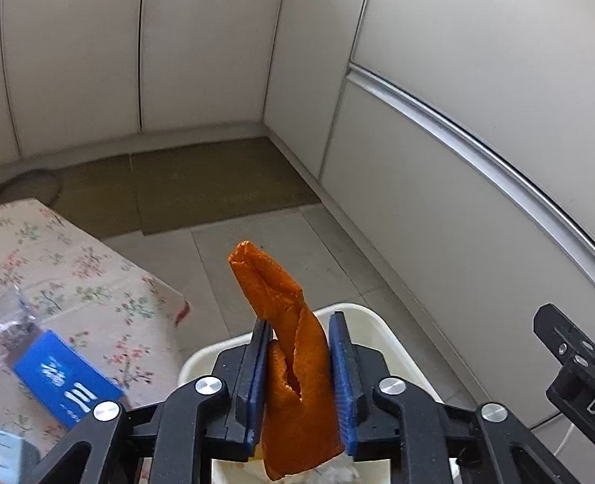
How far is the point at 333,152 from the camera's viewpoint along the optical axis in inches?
29.62

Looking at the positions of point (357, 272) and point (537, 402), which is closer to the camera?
point (537, 402)

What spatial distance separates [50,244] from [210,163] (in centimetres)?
67.3

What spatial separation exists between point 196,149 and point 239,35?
1.263 ft

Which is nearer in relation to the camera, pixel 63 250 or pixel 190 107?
pixel 63 250

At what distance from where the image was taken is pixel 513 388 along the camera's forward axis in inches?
16.29

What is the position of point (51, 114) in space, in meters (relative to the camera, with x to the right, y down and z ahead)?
(-0.685, -0.354, 0.695)

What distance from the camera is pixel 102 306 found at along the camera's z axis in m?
0.303

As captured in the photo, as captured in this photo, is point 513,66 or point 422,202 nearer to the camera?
point 513,66

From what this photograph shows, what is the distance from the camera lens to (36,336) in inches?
9.05

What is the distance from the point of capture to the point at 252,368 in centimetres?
8.8

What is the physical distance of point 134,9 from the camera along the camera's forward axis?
2.045ft

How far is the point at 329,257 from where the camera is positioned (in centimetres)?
77.7

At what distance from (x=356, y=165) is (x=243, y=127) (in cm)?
53.2

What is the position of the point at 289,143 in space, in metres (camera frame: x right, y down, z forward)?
(-0.023, -0.283, 0.937)

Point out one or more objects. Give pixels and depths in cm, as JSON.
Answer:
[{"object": "blue box", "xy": [67, 385], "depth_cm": 19.8}, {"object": "white trash bin", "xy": [372, 320], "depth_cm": 34.8}]

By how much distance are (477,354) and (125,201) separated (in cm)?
86.7

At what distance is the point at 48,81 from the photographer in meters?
0.627
